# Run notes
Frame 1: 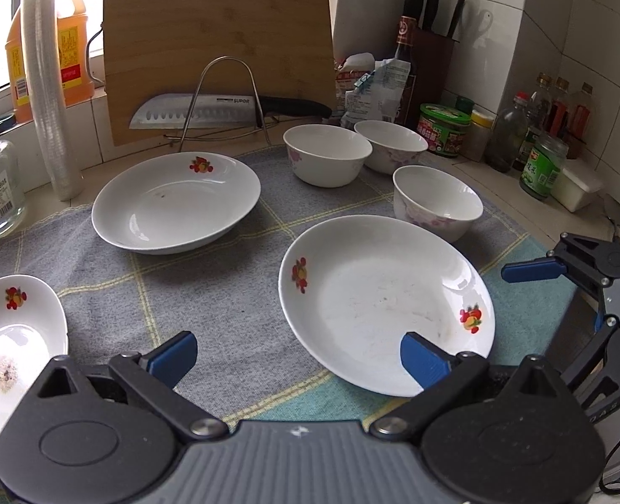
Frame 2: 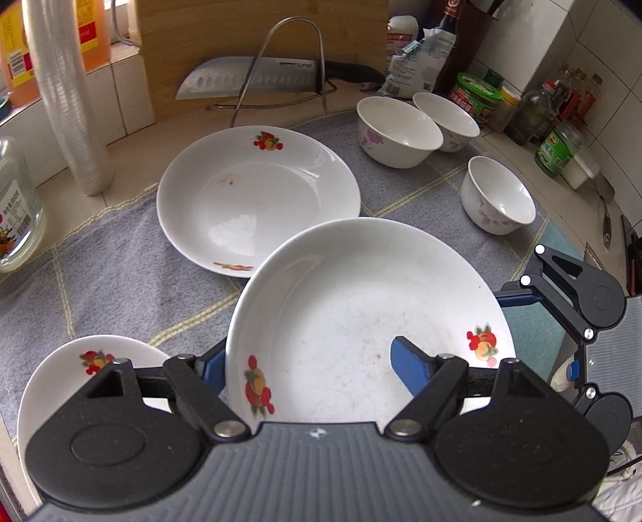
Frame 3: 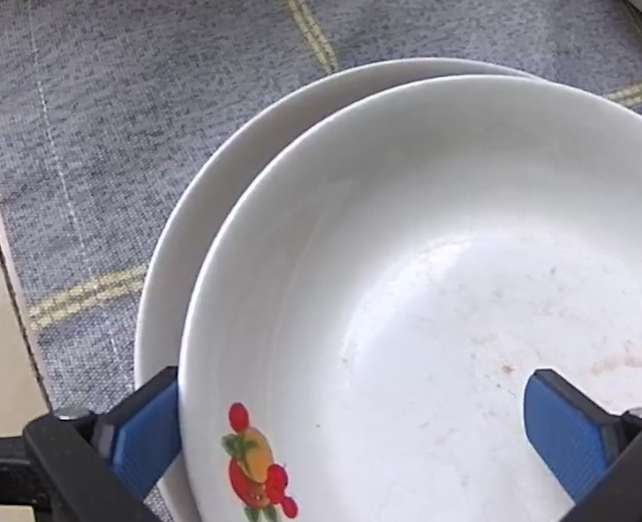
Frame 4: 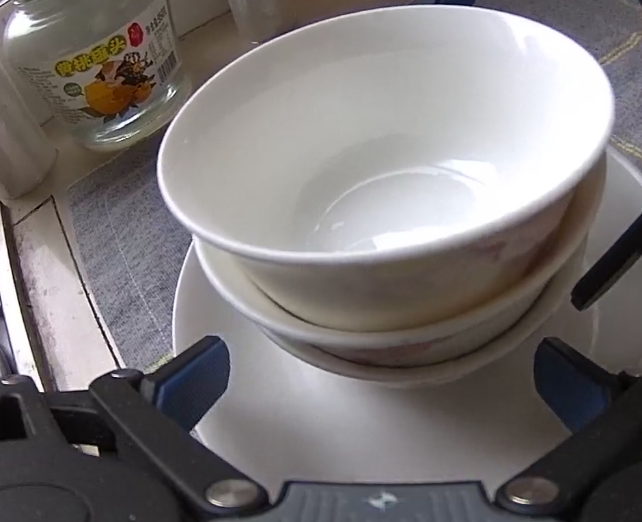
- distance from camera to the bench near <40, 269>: 27.1 centimeters
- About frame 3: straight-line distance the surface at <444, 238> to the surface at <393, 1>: 11.2 centimeters
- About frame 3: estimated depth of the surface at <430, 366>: 16.9 centimeters
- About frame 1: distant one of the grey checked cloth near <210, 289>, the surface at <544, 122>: The surface at <544, 122>
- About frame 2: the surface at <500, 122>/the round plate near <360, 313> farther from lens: The surface at <500, 122>
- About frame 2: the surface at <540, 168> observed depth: 49.2 centimeters
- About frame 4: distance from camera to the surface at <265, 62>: 13.9 centimeters
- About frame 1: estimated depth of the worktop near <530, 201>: 48.3 centimeters
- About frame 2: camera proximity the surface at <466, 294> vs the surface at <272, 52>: The surface at <466, 294>
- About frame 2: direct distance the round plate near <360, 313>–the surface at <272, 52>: 29.2 centimeters
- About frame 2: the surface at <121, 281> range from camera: 21.5 centimeters
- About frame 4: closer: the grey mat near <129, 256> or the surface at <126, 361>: The surface at <126, 361>
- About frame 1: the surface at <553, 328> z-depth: 26.2 centimeters
